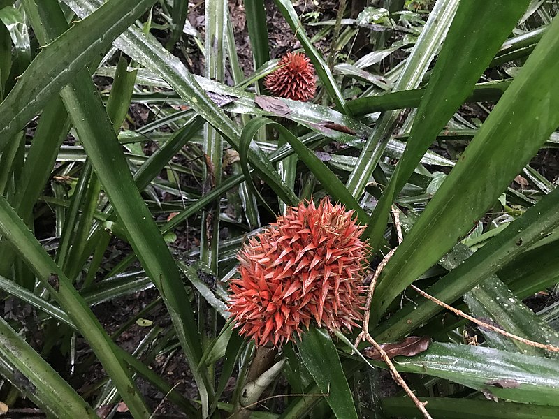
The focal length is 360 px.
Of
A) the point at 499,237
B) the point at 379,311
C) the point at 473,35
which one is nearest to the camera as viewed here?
the point at 473,35

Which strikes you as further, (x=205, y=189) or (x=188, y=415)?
(x=205, y=189)

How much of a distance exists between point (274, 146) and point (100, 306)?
751 millimetres

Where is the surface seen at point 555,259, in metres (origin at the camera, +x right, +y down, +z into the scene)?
(0.35, 0.06, 0.47)

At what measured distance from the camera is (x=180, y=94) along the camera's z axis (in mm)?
624

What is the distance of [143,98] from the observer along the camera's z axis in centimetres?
115

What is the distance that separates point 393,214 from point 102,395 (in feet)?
2.47

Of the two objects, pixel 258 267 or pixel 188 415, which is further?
pixel 188 415

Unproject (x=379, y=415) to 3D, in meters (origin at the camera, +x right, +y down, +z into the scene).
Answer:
(0.17, 0.36, 0.63)

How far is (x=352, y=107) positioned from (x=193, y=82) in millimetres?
356

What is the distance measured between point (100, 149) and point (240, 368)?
24.7 inches

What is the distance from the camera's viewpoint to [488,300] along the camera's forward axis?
19.4 inches

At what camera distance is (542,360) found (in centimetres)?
39

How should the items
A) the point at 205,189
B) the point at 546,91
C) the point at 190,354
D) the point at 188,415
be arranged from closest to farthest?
the point at 546,91, the point at 190,354, the point at 188,415, the point at 205,189

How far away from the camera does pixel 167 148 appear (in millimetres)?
792

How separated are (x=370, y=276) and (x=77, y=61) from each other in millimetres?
440

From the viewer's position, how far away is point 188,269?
2.38ft

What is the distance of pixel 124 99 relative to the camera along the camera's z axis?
25.3 inches

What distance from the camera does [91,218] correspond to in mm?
759

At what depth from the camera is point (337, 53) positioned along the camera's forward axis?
1438mm

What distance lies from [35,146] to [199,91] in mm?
301

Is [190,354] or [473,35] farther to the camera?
[190,354]

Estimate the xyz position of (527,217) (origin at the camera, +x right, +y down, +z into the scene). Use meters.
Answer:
(0.26, 0.01, 0.39)
